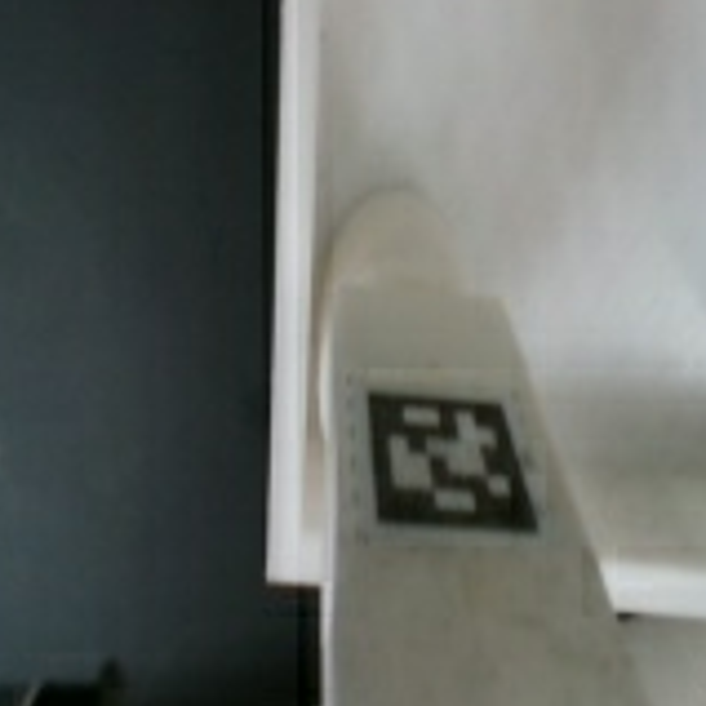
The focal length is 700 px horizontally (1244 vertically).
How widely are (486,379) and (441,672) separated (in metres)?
0.041

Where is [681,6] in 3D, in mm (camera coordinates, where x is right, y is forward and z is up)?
(69, 146, 41)

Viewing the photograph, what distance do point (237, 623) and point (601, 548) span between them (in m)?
0.089

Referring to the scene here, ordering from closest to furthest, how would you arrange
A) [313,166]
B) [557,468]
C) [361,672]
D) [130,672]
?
[361,672] → [557,468] → [313,166] → [130,672]

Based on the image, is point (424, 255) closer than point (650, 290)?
Yes

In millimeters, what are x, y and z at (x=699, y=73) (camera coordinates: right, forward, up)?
(74, 149, 34)

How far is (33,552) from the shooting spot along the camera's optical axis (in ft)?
0.562

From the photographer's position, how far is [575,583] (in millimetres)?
79

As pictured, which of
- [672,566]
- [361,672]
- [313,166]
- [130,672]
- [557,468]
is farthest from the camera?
[130,672]

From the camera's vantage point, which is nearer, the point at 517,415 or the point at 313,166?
the point at 517,415

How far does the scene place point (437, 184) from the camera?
15.2 centimetres

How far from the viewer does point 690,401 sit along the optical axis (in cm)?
16.6

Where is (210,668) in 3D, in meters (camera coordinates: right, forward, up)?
(-0.036, 0.181, -0.046)

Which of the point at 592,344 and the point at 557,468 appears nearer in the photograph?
the point at 557,468

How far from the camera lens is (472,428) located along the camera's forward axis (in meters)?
0.097

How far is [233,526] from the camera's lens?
173 millimetres

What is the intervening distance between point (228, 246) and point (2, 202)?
4.7cm

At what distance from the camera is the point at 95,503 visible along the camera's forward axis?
0.555ft

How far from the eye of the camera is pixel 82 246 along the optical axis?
0.510 feet

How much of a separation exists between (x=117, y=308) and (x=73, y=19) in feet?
0.116

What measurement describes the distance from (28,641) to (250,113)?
0.094 metres

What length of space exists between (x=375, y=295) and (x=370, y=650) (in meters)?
0.054

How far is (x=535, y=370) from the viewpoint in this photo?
16.3 cm
